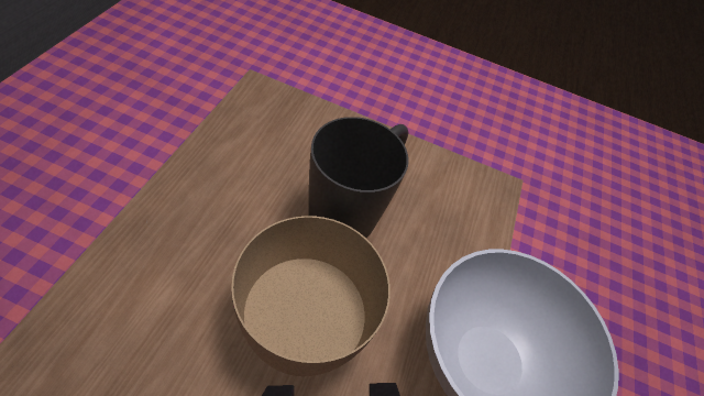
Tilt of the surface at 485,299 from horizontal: 46°
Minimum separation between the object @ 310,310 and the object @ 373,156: 1.1 centimeters
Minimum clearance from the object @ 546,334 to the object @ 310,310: 2.9 centimeters
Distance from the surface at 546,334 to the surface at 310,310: 18.9 centimeters
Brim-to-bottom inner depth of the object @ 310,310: 5.4 centimeters
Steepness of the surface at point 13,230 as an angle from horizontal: 0°
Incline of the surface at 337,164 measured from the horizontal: 85°
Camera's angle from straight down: 37°
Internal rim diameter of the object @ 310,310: 10.5 centimeters
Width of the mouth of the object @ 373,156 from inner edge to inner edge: 7.3 centimeters
